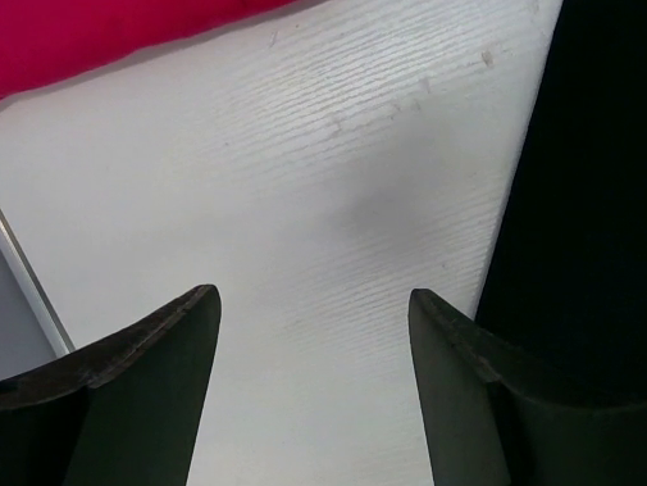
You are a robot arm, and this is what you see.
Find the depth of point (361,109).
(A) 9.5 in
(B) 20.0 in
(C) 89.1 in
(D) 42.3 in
A
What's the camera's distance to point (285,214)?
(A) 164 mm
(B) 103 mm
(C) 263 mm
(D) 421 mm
C
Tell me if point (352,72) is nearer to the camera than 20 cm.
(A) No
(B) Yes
A
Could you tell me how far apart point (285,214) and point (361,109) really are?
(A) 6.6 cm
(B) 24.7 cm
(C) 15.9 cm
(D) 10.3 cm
A
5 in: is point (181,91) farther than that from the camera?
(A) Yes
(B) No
A
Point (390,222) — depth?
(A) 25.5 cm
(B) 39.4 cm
A
